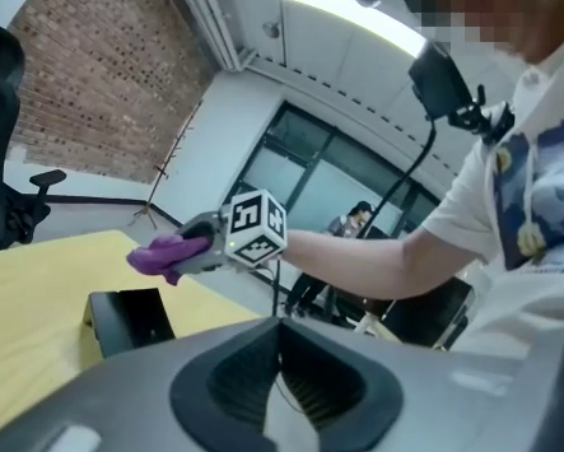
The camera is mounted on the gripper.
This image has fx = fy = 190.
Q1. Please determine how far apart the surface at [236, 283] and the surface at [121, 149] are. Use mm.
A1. 2038 mm

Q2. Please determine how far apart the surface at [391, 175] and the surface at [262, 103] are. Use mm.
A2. 2221 mm

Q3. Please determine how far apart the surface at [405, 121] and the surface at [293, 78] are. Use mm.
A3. 1612 mm

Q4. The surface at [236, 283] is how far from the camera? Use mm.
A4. 2119 mm

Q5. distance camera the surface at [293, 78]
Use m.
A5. 2.310 m

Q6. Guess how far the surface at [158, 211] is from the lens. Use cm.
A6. 257.1 cm

